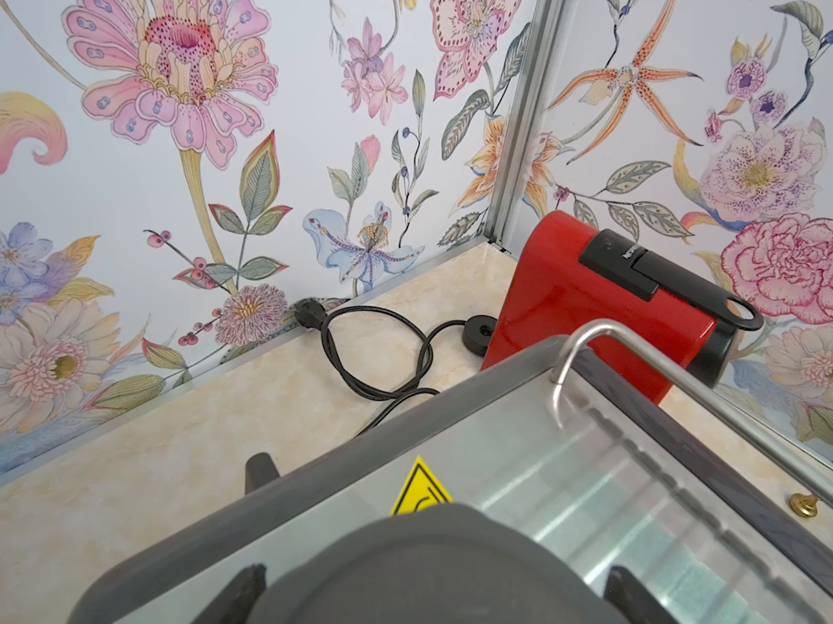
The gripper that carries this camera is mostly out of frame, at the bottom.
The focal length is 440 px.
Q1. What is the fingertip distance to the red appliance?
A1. 35.6 centimeters

